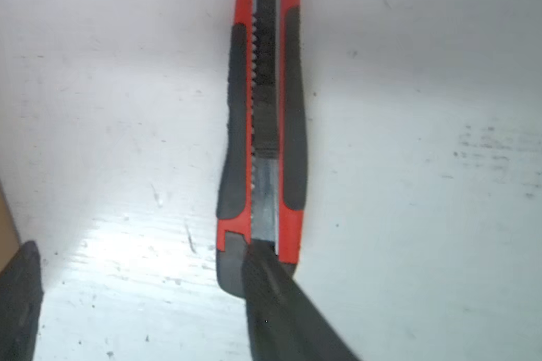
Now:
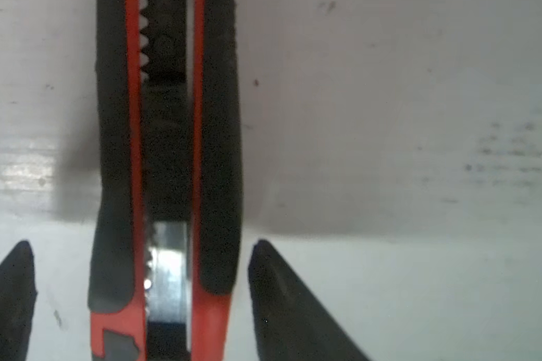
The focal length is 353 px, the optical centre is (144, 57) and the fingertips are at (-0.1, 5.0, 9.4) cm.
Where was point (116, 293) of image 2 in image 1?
[234, 205]
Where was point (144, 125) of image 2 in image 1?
[254, 106]
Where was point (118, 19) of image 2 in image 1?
[244, 53]
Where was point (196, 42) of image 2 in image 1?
[280, 65]
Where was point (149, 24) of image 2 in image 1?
[257, 57]
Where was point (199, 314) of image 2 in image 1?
[283, 223]
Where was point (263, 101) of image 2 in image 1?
[319, 105]
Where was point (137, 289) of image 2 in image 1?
[247, 204]
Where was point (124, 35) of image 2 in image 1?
[244, 60]
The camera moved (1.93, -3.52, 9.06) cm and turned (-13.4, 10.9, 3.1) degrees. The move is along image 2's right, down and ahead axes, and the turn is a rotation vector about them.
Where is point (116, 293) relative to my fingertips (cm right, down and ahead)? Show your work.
Match in image 1: (234, 205)
Lens distortion: small
Corrected for the turn = (234, 205) rotated by (13.4, -10.9, -3.1) degrees = (166, 109)
Parallax in y = 109 - 293 = -184 px
Pixels from centre = 109 - 57 = 52 px
Depth = (focal length * move down - pixels from centre * move ahead) / parallax = (353 * (-3.52) - 52 * 9.06) / (-184) = (-1242.56 - 471.12) / (-184) = -1713.68 / (-184) = 9.3 cm
Right of the camera ~ -0.7 cm
Down from the camera ~ 5.8 cm
From the fingertips = (right, down, depth) - fingertips = (-0.7, 5.8, 9.3) - (-0.1, 5.0, 9.4) = (-0.6, 0.8, -0.1) cm
If I closed now, would that point be between the fingertips? yes
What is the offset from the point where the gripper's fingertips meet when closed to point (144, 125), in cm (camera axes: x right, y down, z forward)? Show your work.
Match in image 1: (254, 106)
Lens distortion: small
Corrected for the turn = (254, 106) rotated by (13.4, -10.9, -3.1) degrees = (183, 19)
Parallax in y = 19 - 125 = -106 px
Pixels from centre = 19 - 57 = -38 px
Depth = (focal length * move down - pixels from centre * move ahead) / parallax = (353 * (-3.52) - (-38) * 9.06) / (-106) = (-1242.56 - (-344.28)) / (-106) = -898.28 / (-106) = 8.5 cm
Right of the camera = (x - centre x) * depth / focal length = (144 - 144) * 8.5 / 353 = 0.0 cm
Down from the camera = (y - centre y) * depth / focal length = (125 - 57) * 8.5 / 353 = 1.6 cm
From the fingertips = (right, down, depth) - fingertips = (0.0, 1.6, 8.5) - (-0.1, 5.0, 9.4) = (0.1, -3.4, -0.9) cm
If I closed now, would that point be between the fingertips? no
